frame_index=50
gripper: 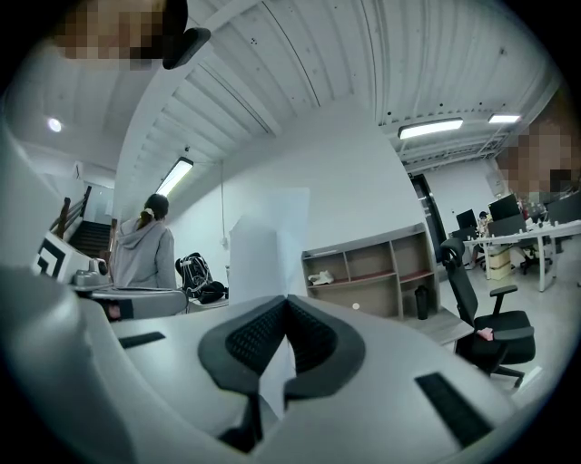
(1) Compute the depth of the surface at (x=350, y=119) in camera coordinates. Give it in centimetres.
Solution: 108.3 cm.
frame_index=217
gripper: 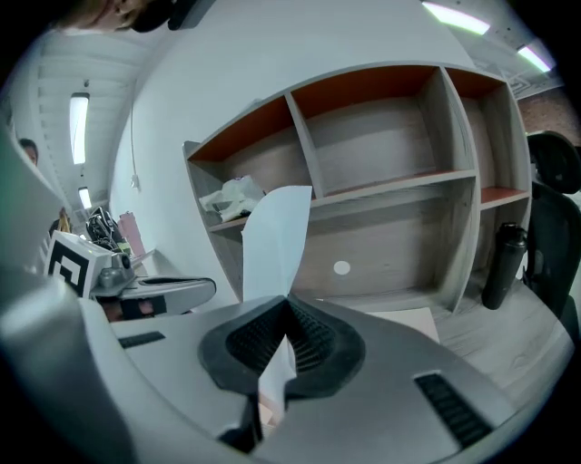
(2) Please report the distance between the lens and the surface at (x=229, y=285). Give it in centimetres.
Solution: 63.2 cm.
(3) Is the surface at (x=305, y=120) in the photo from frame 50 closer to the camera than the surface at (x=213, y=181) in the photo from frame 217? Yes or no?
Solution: No.
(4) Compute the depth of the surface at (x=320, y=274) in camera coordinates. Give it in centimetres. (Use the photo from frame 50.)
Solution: 92.7 cm.
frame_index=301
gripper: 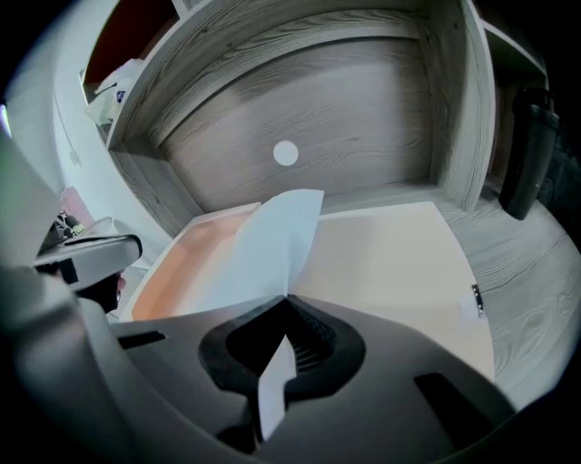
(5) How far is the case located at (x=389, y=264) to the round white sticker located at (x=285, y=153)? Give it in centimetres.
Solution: 25.5 cm.
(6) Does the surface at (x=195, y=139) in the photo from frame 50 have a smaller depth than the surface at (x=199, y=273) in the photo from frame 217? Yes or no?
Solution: No.
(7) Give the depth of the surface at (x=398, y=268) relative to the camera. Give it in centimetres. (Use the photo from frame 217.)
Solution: 33.2 cm.
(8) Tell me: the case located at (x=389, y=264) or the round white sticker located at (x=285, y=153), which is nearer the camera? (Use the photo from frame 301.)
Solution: The case.
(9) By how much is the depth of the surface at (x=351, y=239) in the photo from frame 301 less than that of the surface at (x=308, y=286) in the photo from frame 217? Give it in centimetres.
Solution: 27.2 cm.
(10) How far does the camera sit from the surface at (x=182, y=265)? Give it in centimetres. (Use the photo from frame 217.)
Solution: 76.0 cm.
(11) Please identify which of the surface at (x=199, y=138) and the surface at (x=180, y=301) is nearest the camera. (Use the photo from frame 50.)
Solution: The surface at (x=180, y=301).
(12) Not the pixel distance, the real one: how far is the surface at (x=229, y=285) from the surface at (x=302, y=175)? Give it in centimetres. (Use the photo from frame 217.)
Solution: 61.4 cm.
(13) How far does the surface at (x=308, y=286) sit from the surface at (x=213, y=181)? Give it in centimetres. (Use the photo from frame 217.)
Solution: 46.7 cm.
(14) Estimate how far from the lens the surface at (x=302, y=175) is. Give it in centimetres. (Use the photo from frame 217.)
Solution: 34.7 cm.
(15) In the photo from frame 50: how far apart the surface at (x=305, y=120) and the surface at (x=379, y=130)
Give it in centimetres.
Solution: 81.1 cm.
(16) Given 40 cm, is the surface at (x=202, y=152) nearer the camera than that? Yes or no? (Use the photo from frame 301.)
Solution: Yes.
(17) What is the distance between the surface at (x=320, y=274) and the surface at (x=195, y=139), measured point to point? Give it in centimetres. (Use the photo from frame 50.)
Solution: 212.7 cm.
